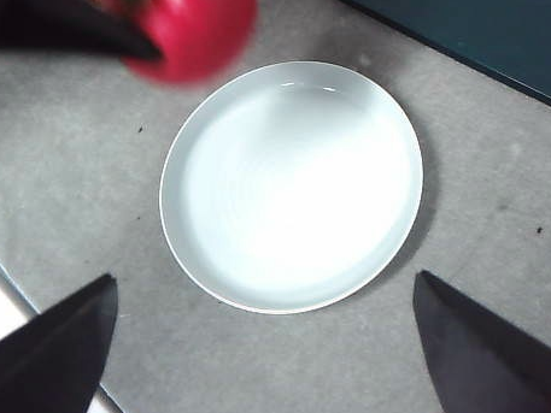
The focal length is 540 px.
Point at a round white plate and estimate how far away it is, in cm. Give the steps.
Pixel: (292, 186)
Endpoints: (160, 187), (421, 187)
Apparent span = 421 - 160 = 261 px
Real span ≈ 18.3 cm
Depth = focal length · real span / apparent span = 540 · 18.3 / 261 = 37.9 cm
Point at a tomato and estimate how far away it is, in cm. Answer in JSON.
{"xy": [198, 16], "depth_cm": 22.0}
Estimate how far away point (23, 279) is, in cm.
42.1
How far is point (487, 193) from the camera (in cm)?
34.8
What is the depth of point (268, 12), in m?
0.46
